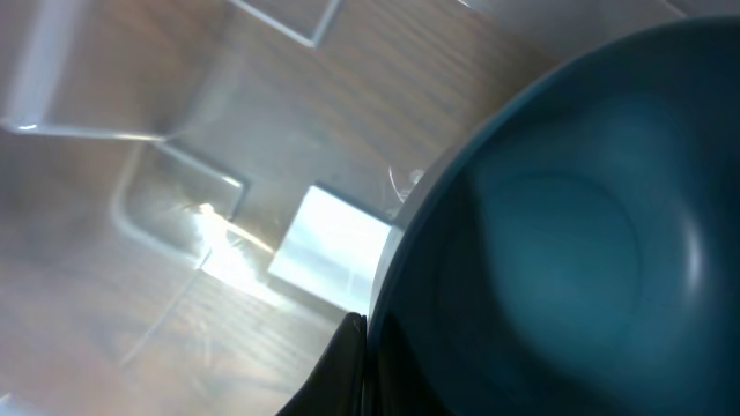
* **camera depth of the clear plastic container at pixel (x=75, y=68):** 24.3 cm.
